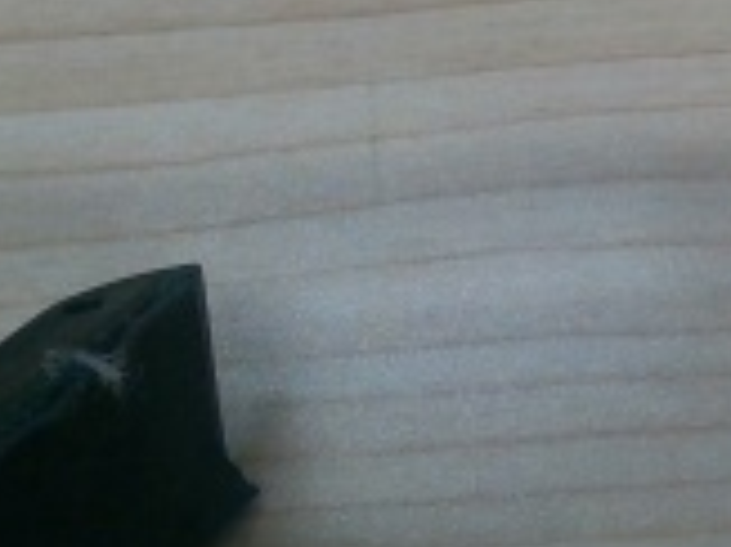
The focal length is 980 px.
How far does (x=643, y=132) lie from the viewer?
11.0 centimetres

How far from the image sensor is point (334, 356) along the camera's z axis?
4.17 inches

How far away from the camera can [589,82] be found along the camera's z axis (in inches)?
4.50

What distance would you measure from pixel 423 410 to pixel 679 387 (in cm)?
2.6

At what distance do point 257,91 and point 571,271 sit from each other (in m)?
0.045

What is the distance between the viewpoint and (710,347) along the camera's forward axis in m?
0.097

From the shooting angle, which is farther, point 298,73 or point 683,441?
point 298,73

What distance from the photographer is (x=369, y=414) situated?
0.336 ft

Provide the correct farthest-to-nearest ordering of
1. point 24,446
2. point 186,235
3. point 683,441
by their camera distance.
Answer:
point 186,235
point 683,441
point 24,446

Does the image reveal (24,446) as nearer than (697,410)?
Yes

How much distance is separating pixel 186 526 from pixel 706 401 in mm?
50

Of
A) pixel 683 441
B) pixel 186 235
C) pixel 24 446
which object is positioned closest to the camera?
pixel 24 446

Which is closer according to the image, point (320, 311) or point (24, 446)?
point (24, 446)

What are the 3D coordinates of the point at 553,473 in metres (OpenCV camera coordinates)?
(0.019, 0.020, 0.096)

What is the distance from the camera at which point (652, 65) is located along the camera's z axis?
114 mm

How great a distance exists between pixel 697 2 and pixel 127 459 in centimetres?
8.5

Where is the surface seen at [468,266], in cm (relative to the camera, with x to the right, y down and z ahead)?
(1.1, -0.1, 10.7)

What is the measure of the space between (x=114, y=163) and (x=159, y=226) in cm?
1.1

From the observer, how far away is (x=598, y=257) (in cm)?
10.4

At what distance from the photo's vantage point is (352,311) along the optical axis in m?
0.108

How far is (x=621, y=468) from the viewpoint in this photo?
94mm

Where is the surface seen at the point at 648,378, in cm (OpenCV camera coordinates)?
(2.9, 1.1, 9.7)
